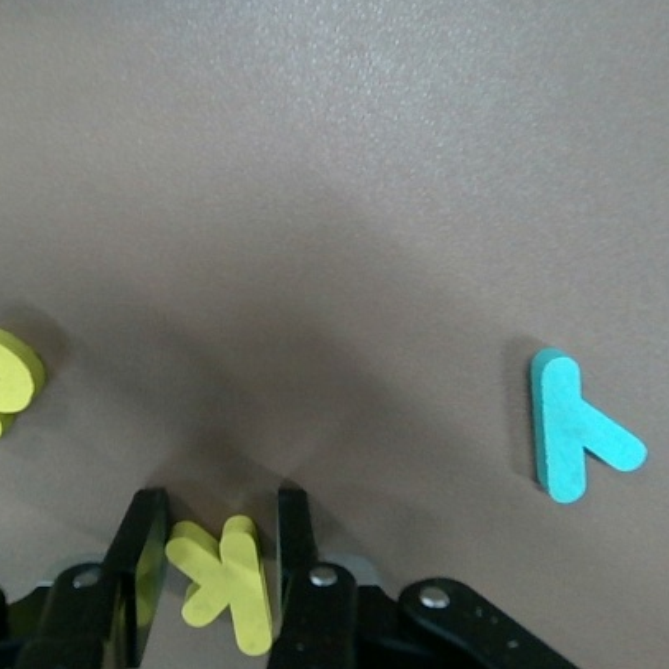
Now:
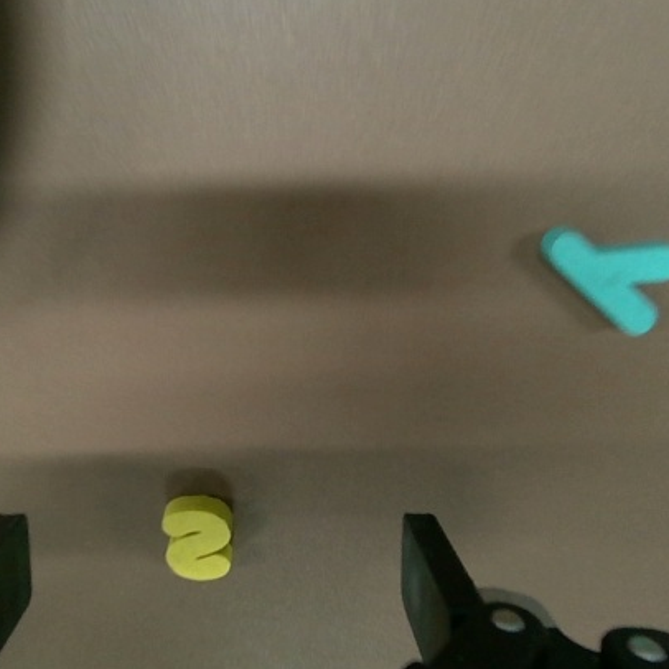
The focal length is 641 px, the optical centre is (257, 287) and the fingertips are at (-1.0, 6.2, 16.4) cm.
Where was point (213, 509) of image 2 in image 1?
[30, 367]
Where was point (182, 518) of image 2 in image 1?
out of view
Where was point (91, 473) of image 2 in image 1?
out of view
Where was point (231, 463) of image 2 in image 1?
[85, 338]
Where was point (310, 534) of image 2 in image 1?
[103, 468]
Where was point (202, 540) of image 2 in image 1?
out of view
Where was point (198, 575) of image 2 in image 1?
out of view
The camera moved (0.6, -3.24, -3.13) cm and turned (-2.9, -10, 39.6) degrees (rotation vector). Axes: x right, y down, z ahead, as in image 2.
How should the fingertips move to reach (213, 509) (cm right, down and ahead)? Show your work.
In image 1: (30, 367)
Lens distortion: small
With the camera's turn undone = (30, 367) rotated by (2.9, 10, -39.6) degrees = (229, 419)
Disparity in y = 419 - 509 = -90 px
Pixels from centre = 419 - 287 = 132 px
Depth = (focal length * move down - pixels from centre * move ahead) / disparity = (641 * (-3.24) - 132 * (-3.13)) / (-90) = (-2076.84 - (-413.16)) / (-90) = -1663.68 / (-90) = 18.5 cm
Right of the camera = (x - centre x) * depth / focal length = (213 - 257) * 18.5 / 641 = -1.3 cm
Down from the camera = (y - centre y) * depth / focal length = (509 - 287) * 18.5 / 641 = 6.4 cm
Offset = (right, down, depth) - fingertips = (-1.3, 6.4, 18.5) - (-1.0, 6.2, 16.4) = (-0.3, 0.2, 2.1) cm
If I closed now, would that point be between the fingertips? no
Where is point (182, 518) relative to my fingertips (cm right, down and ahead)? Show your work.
In image 1: out of view, so can't triangulate
Estimated depth ~ 18.3 cm
Right of the camera = (x - centre x) * depth / focal length = (182 - 257) * 18.3 / 641 = -2.1 cm
Down from the camera = (y - centre y) * depth / focal length = (518 - 287) * 18.3 / 641 = 6.6 cm
Offset = (right, down, depth) - fingertips = (-2.1, 6.6, 18.3) - (-1.0, 6.2, 16.4) = (-1.1, 0.4, 1.9) cm
If I closed now, would that point be between the fingertips? no
